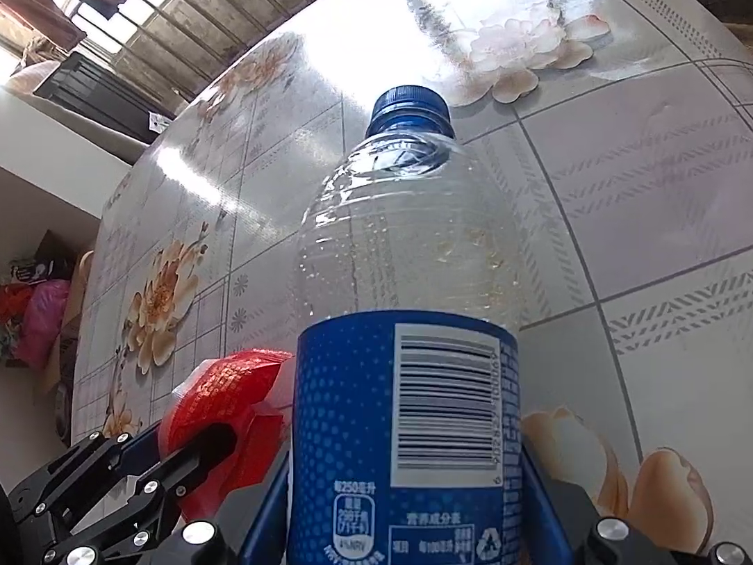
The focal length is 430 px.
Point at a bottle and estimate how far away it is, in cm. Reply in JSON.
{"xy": [397, 484], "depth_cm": 8.2}
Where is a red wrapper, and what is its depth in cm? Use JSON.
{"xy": [227, 390], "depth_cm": 17.2}
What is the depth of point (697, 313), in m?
0.12
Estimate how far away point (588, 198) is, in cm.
14.8
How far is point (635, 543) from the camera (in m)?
0.07
